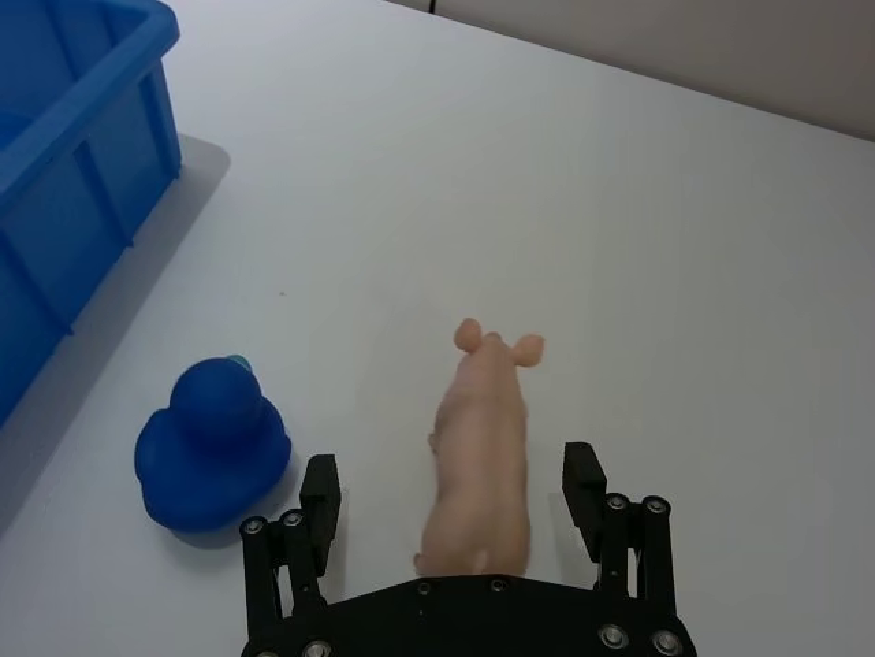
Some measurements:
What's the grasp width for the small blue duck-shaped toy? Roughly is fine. 47 mm
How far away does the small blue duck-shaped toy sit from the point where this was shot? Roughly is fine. 163 mm
